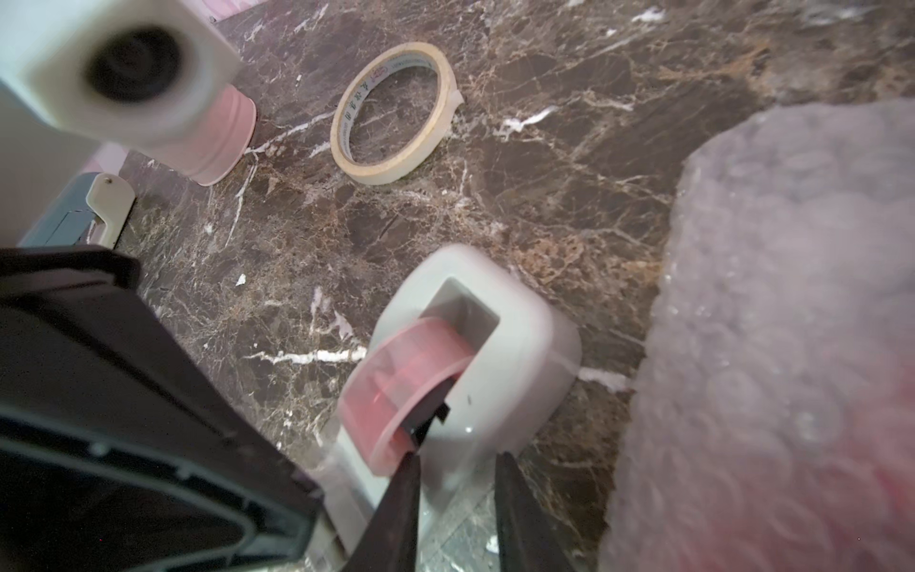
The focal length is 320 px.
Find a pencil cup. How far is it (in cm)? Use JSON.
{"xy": [223, 138], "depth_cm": 27.5}
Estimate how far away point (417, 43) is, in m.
0.21
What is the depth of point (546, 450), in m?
0.12
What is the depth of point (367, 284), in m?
0.18
